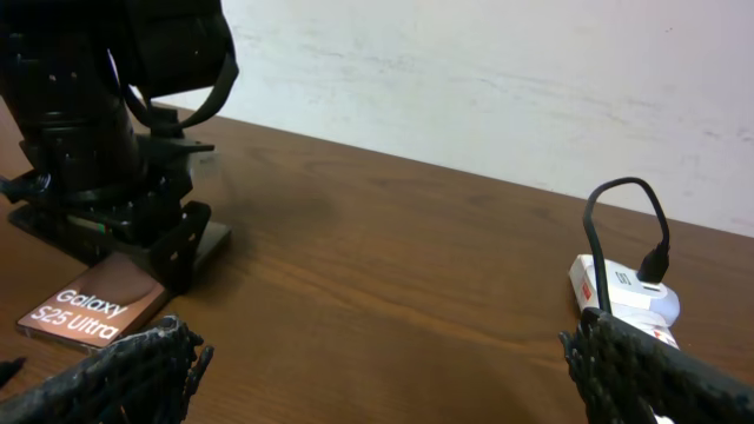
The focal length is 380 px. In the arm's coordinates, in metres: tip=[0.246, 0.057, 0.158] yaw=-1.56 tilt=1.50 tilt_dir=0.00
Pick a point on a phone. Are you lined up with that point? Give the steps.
Phone: pixel (88, 312)
Spot straight below the gripper: below the picture
Error right in the picture ~ -0.191 m
Error up in the picture ~ 0.135 m
Picture right, in the arm's axes = (cos(yaw), sin(yaw)) = (cos(-1.56), sin(-1.56)) = (0.011, -1.000)
Picture up, in the arm's axes = (-sin(yaw), cos(yaw)) = (1.000, 0.011)
Move = error right * picture right + error up * picture up = -0.191 * (0.011, -1.000) + 0.135 * (1.000, 0.011) = (0.133, 0.192) m
Goal = tip + move = (0.246, 0.057) + (0.133, 0.192) = (0.379, 0.249) m
Distance to move = sqrt(0.133**2 + 0.192**2) = 0.234 m
Lined up (within 0.02 m)? 0.234 >= 0.02, so no
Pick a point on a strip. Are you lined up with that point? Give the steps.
Strip: pixel (624, 289)
Spot straight below the gripper: below the picture
Error right in the picture ~ 0.212 m
Error up in the picture ~ 0.171 m
Picture right, in the arm's axes = (cos(yaw), sin(yaw)) = (cos(-1.56), sin(-1.56)) = (0.011, -1.000)
Picture up, in the arm's axes = (-sin(yaw), cos(yaw)) = (1.000, 0.011)
Move = error right * picture right + error up * picture up = 0.212 * (0.011, -1.000) + 0.171 * (1.000, 0.011) = (0.173, -0.210) m
Goal = tip + move = (0.246, 0.057) + (0.173, -0.210) = (0.419, -0.153) m
Distance to move = sqrt(0.173**2 + (-0.210)**2) = 0.272 m
Lined up (within 0.02 m)? 0.272 >= 0.02, so no
